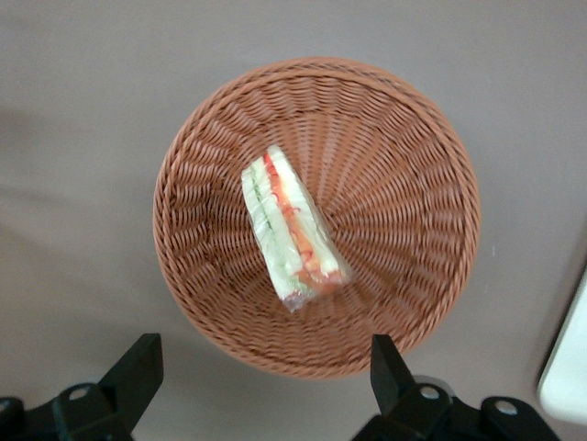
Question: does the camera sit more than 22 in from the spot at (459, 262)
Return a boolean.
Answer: false

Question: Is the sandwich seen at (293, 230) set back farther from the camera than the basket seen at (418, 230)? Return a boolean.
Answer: false

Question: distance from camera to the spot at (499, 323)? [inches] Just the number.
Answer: 15.4

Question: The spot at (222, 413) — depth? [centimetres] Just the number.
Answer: 42.6

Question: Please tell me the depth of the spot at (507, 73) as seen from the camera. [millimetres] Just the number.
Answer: 337

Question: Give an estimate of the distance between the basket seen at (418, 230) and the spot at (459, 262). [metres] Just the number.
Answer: 0.052

